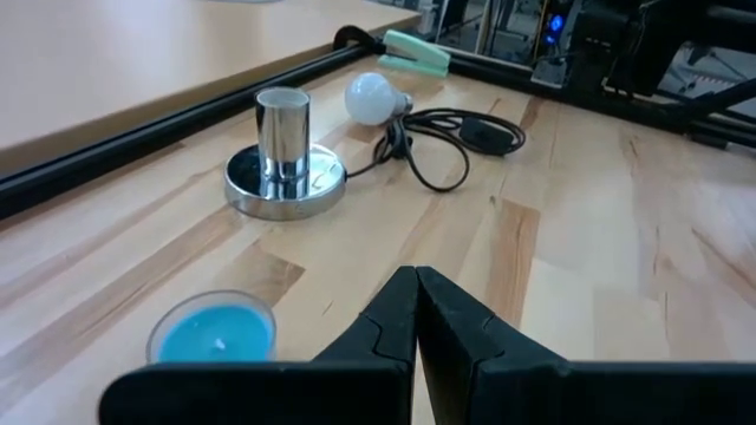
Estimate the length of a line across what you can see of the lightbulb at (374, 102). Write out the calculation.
Actual span ≈ 5.3 cm
Edge pixels: (360, 122), (389, 84)
Span in pixels = √((389 − 360)² + (122 − 84)²) = 48 px
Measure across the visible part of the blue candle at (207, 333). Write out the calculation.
Actual span ≈ 4.6 cm
Edge pixels: (167, 333), (273, 333)
Span in pixels = 273 − 167 = 106 px
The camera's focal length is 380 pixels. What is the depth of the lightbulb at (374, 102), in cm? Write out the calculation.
Distance from the camera = focal length × actual span ÷ span in pixels = 380 × 5.3 ÷ 48 = 42.0 cm
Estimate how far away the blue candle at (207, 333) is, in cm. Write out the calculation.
Distance from the camera = focal length × actual span ÷ span in pixels = 380 × 4.6 ÷ 106 = 16.5 cm
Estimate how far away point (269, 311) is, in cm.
18.2
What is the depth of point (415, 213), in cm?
32.3
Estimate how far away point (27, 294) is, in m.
0.212
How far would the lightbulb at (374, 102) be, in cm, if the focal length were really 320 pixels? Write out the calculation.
Distance from the camera = focal length × actual span ÷ span in pixels = 320 × 5.3 ÷ 48 = 35.3 cm
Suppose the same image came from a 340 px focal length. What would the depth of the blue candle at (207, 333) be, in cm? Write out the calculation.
Distance from the camera = focal length × actual span ÷ span in pixels = 340 × 4.6 ÷ 106 = 14.8 cm
